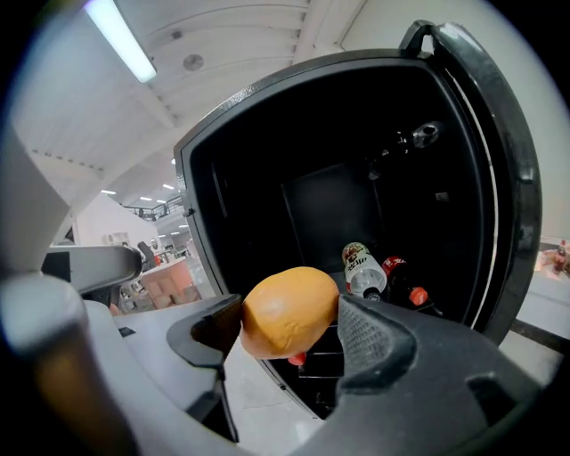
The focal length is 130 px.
1. I need to know which is nearer the camera, the open fridge seen at [312, 206] or the orange-yellow bun seen at [287, 311].
It's the orange-yellow bun.
2. i need the depth for point [309, 229]
Point [309, 229] sits about 43.3cm away.
3. Let me know the depth of point [346, 201].
Approximately 38.0cm.
4. what's the gap in depth from point [248, 327] to point [339, 190]
Around 28.3cm deeper.
5. How long would a straight line from the orange-yellow bun seen at [287, 311] to point [340, 312] be?
Approximately 4.7cm.
6. Of point [293, 305] and point [218, 264], which has the smaller depth?
That's point [293, 305].
7. Estimate, in the real 3D scene, the distance from point [218, 264] to the open fridge seen at [312, 206].
approx 32.4cm
8. Camera-to-point [340, 312] range?
Looks like 10.0cm.
